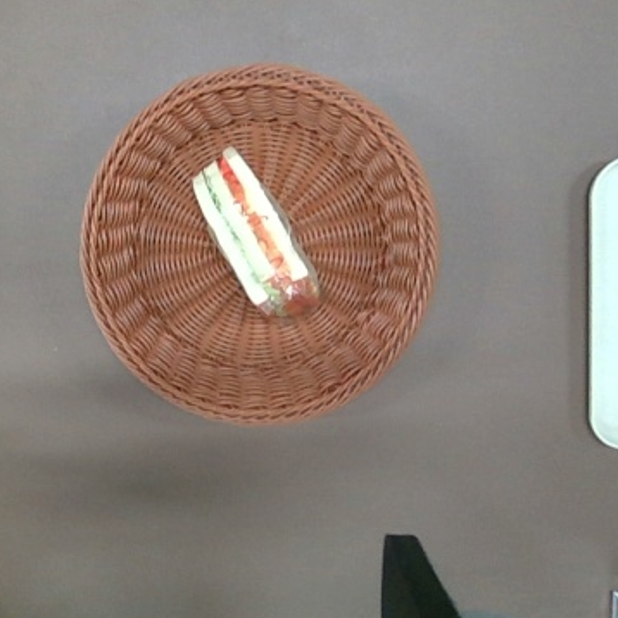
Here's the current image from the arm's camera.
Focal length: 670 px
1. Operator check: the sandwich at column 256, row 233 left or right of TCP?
right
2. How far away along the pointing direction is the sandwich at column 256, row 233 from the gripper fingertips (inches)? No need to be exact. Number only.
14
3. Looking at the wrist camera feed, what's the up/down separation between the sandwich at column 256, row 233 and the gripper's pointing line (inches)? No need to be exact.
up 3
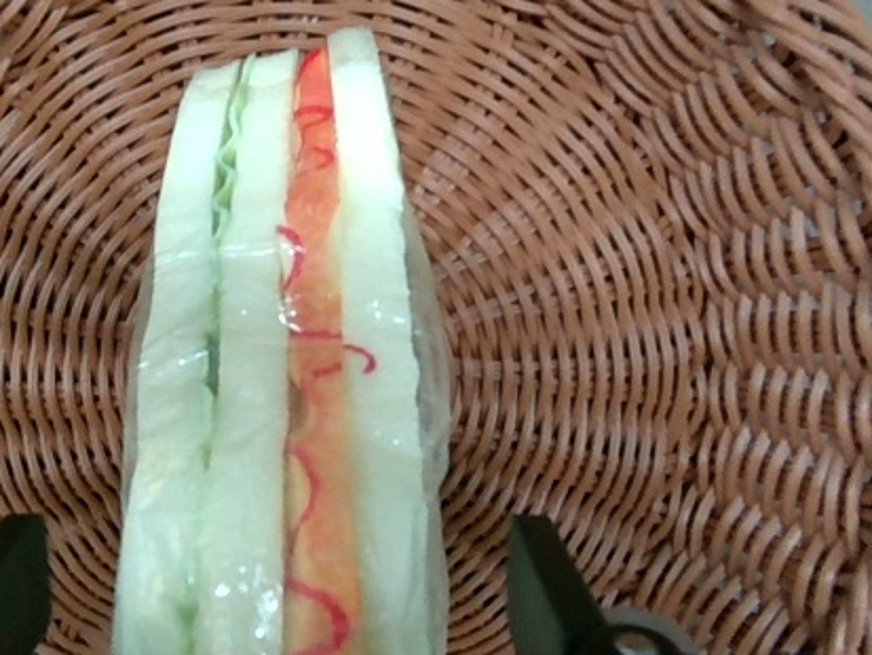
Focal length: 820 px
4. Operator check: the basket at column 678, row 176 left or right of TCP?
right
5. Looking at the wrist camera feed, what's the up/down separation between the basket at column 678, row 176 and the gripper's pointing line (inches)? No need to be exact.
up 3
